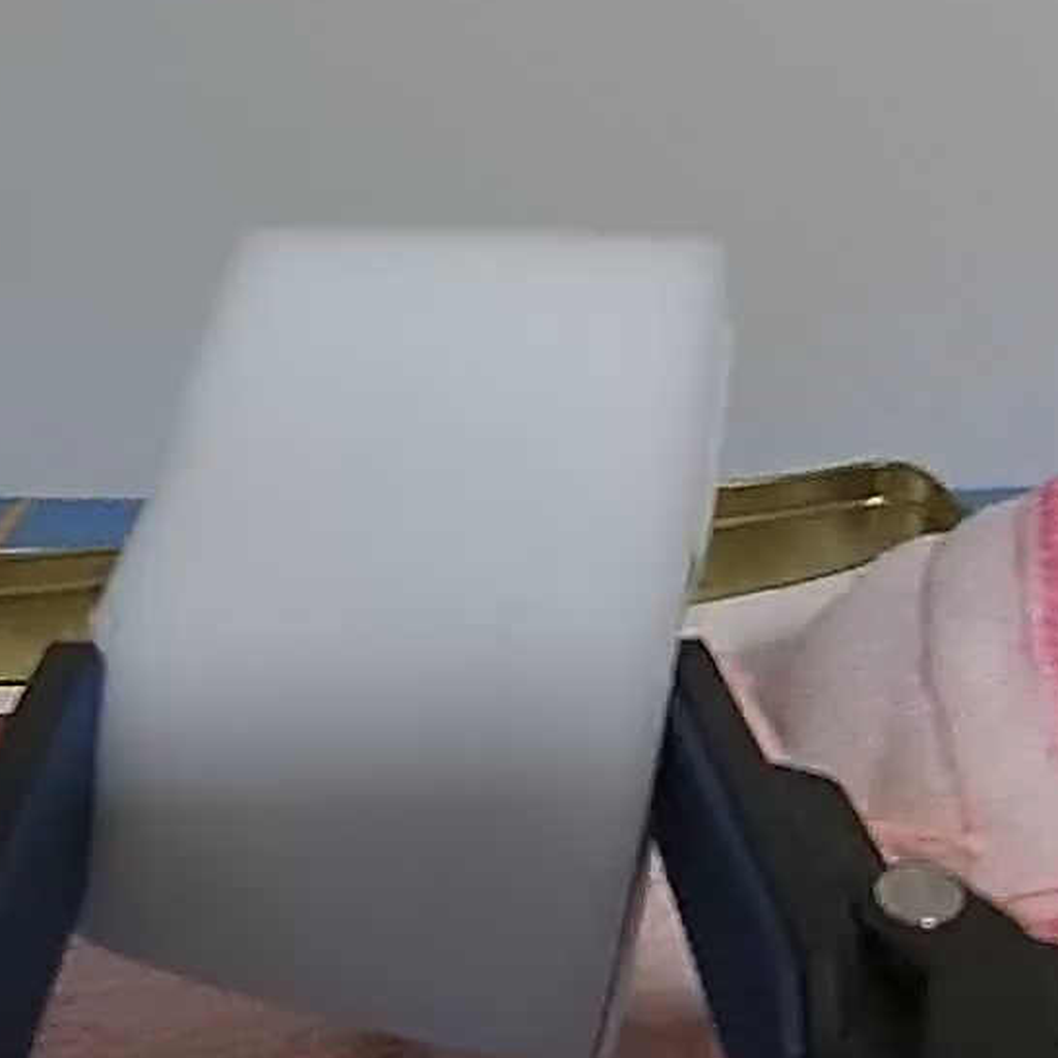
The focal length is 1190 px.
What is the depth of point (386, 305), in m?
0.126
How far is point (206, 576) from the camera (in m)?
0.111
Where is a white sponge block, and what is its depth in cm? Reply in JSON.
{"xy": [386, 630], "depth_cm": 10.6}
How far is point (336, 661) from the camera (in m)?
0.106
